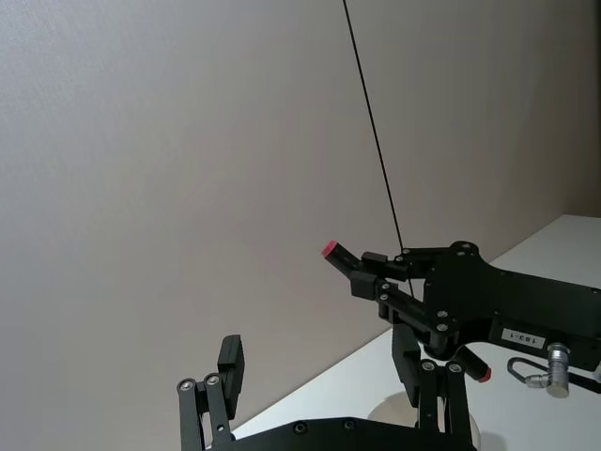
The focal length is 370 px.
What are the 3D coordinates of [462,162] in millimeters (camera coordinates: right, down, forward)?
(268, -97, 616)

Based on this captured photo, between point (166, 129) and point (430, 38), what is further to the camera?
point (430, 38)

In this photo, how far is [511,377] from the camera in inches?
17.40

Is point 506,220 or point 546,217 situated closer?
point 506,220

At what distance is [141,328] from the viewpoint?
0.418 meters

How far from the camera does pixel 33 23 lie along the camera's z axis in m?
0.340

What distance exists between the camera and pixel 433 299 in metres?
0.218

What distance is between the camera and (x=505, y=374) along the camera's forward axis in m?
0.448

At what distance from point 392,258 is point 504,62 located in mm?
392

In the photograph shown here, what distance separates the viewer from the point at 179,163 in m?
0.415

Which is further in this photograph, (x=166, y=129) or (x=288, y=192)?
(x=288, y=192)

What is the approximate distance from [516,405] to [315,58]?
473 mm

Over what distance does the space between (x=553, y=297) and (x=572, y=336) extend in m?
0.026

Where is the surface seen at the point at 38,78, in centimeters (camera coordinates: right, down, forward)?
(-24.9, -13.4, 34.7)

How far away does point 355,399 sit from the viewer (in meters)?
0.476

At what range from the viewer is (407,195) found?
573mm

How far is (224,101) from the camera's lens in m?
0.430

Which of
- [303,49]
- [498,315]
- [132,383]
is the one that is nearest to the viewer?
[498,315]

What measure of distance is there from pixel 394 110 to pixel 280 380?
41.7 cm

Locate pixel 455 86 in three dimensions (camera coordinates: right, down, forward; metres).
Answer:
(0.245, -0.212, 0.587)

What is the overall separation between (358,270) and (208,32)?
325mm

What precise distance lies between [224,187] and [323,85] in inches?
7.35

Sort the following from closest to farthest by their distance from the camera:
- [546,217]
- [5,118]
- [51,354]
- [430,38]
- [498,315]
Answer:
[498,315] < [5,118] < [51,354] < [430,38] < [546,217]
